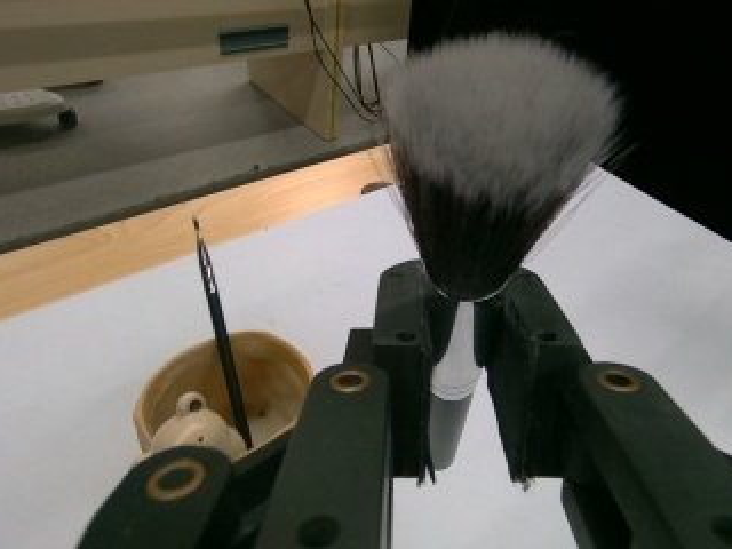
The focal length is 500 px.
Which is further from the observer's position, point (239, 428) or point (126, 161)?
point (126, 161)

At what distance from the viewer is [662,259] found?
45.3 cm

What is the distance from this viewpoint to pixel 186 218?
1.538 feet

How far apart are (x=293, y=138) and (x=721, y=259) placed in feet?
5.02

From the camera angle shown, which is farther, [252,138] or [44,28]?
[252,138]

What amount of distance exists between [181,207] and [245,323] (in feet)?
0.60

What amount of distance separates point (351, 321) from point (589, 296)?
0.20 metres

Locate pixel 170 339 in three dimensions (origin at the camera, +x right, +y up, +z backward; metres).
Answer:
(-0.129, -0.044, -0.342)

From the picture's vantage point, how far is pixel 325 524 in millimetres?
50

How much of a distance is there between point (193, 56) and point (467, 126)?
1.49m

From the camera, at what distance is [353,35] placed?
160.5cm

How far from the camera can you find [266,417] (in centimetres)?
27.9

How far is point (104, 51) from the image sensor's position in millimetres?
1238

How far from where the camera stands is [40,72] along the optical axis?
119.1 cm

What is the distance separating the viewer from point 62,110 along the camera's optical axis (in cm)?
163.3

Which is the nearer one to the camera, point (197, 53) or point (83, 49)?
point (83, 49)

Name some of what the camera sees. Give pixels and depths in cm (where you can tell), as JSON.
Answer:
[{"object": "makeup brush", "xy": [454, 378], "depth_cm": 10.3}, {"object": "thin dark liner brush", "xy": [223, 332], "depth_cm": 24.3}, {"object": "small pale figurine", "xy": [193, 424]}]

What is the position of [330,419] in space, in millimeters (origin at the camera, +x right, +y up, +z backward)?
(-4, -18, -64)
